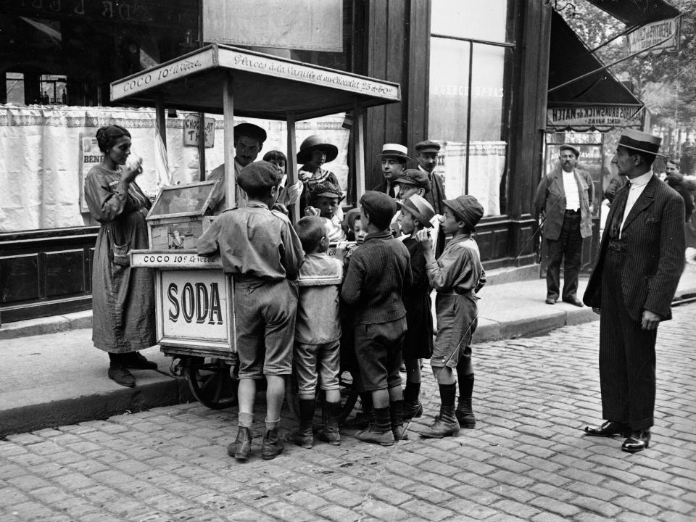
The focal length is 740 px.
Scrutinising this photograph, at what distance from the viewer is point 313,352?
4570mm

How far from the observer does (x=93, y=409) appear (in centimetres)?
507

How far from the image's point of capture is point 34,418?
15.8 ft

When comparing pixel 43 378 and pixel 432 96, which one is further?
pixel 432 96

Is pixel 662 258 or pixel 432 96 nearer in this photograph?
pixel 662 258

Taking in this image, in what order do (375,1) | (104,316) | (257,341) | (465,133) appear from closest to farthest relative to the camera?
(257,341) → (104,316) → (375,1) → (465,133)

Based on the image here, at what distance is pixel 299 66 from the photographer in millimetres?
4891

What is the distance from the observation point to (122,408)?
5223 millimetres

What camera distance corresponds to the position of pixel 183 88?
527 cm

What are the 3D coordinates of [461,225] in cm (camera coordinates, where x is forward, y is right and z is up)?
(480, 73, 23)

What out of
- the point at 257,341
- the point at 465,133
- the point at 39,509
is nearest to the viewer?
the point at 39,509

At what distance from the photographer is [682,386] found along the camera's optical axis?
616cm

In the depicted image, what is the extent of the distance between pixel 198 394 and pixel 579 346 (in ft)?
14.1

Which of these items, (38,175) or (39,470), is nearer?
(39,470)

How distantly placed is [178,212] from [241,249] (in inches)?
34.9

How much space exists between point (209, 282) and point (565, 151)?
612 centimetres

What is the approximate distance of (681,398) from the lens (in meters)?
5.79

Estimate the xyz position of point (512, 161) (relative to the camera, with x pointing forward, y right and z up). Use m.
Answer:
(11.45, 2.53, 1.54)

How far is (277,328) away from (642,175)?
249 cm

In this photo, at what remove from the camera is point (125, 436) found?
477 centimetres

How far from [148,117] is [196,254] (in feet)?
11.5

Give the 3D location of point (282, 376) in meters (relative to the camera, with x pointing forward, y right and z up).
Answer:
(4.45, -0.39, -0.69)

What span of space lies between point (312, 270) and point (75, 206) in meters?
3.66
